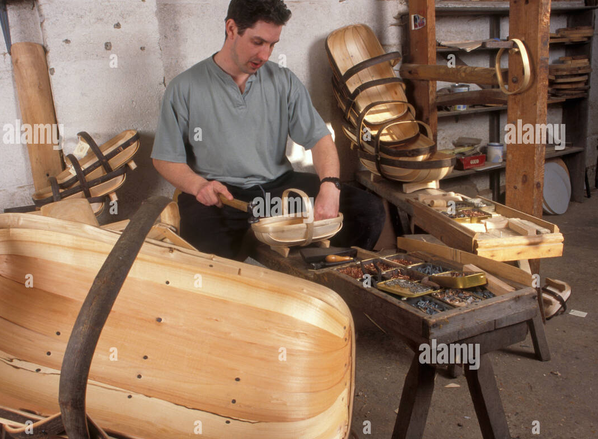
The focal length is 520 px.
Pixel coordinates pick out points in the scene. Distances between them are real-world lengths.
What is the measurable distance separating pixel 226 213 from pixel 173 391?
1.61m

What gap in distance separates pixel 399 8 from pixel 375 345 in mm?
2807

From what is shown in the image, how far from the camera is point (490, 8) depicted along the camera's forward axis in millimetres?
4607

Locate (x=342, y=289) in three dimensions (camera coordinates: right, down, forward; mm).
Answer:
(175, 288, 2120)

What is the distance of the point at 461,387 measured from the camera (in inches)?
101

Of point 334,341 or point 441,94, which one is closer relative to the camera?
point 334,341

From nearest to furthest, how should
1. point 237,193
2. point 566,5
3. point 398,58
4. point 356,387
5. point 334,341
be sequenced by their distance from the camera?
point 334,341 < point 356,387 < point 237,193 < point 398,58 < point 566,5

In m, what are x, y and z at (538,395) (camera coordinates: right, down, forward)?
(1.12, 0.82, 2.44)

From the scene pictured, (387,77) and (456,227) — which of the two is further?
(387,77)

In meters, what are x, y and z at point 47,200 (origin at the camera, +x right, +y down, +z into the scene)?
(-1.37, -0.10, 2.79)

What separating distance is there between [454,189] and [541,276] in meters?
1.33

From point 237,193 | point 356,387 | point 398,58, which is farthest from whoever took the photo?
point 398,58

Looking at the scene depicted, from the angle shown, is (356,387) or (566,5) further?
(566,5)

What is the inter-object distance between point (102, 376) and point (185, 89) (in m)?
1.94

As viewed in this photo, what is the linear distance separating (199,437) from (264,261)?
4.47 ft

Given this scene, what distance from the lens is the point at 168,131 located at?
9.61 ft

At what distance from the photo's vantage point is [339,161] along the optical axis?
14.2 ft

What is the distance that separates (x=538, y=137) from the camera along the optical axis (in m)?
3.00

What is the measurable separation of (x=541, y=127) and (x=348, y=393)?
2236mm

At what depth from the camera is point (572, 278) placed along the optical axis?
370 centimetres

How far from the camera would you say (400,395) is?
2.54m

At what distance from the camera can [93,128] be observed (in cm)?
310

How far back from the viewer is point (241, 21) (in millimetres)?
2783
